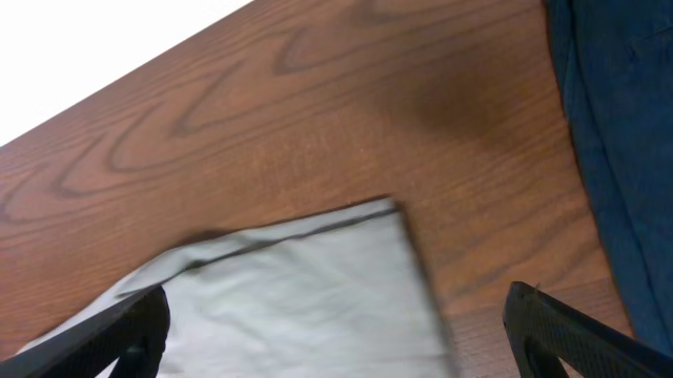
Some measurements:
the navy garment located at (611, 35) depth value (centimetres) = 23.3
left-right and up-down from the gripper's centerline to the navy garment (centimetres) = 19.1 to the right, then 7.0 up
